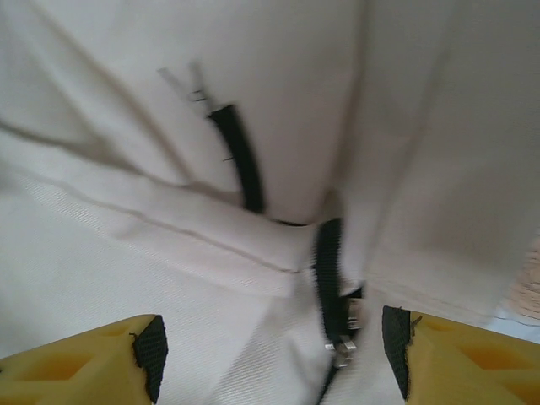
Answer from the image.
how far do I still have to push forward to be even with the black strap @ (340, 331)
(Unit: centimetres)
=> 3.0 centimetres
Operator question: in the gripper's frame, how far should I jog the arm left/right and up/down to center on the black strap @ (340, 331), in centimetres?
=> right: 2.7 centimetres / down: 3.4 centimetres
